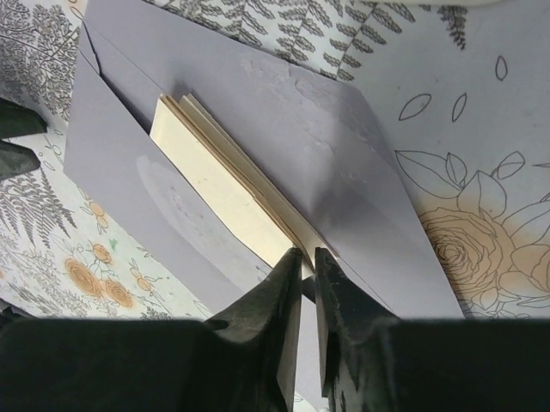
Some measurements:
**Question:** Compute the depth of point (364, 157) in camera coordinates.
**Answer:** around 13.3 cm

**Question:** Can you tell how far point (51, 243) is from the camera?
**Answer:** around 31.1 cm

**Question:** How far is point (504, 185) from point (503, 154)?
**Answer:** around 1.1 cm

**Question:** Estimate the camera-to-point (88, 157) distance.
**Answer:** around 22.1 cm

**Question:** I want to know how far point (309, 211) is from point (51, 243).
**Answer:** around 24.7 cm

